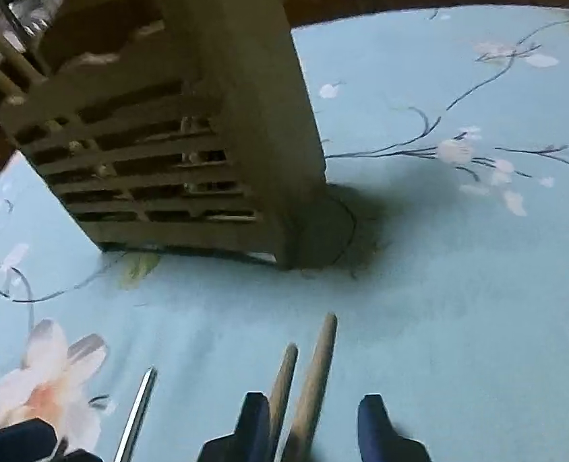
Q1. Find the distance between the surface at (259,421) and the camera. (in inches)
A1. roughly 4.1 inches

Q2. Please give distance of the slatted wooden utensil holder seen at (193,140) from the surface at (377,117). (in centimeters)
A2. roughly 14.6 centimeters

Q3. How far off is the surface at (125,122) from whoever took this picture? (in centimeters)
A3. roughly 15.6 centimeters

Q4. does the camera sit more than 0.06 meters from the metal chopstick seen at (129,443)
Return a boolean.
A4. true

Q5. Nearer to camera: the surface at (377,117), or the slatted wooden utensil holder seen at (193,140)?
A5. the slatted wooden utensil holder seen at (193,140)

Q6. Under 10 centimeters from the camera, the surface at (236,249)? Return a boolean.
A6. false

